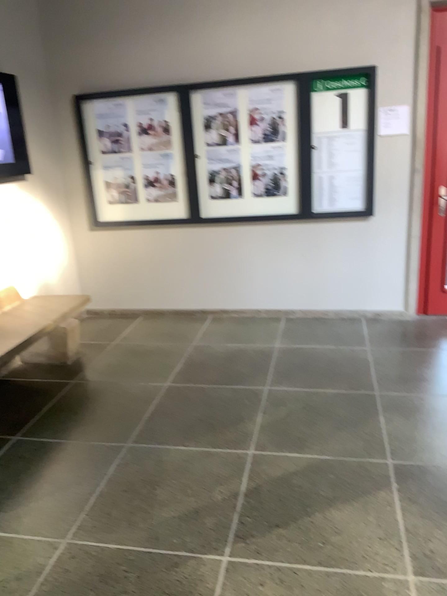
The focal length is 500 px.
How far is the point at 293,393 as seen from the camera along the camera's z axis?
3123 mm

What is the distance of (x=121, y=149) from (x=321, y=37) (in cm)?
185

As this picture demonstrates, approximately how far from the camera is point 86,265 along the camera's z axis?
475 cm

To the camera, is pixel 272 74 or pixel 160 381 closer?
pixel 160 381

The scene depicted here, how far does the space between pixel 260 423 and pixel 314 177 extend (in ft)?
7.13

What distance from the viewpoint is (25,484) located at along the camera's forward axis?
2.43m

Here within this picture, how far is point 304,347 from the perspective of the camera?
3791 millimetres

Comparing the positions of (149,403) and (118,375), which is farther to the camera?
(118,375)

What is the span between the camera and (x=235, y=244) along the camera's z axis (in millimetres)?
4414

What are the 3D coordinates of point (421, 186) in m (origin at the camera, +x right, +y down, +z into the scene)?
(1.53, -0.86, 3.88)

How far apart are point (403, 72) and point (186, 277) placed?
2.42 m

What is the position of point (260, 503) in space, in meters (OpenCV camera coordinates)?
(0.16, 0.91, 2.20)

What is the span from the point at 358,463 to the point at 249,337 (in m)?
1.72

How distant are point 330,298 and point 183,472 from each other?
2.40m

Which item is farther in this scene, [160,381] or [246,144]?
[246,144]

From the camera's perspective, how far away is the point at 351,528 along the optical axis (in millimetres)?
2033

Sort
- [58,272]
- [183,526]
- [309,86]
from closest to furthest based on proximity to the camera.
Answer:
1. [183,526]
2. [309,86]
3. [58,272]

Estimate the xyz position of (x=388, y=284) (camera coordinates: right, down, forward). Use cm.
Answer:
(139, -10, 422)

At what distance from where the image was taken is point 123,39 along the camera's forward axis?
4.06 metres

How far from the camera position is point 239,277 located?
4.49 metres

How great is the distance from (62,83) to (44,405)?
274cm

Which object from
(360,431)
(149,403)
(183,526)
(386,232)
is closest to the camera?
(183,526)

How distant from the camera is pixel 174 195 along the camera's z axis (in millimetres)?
4367
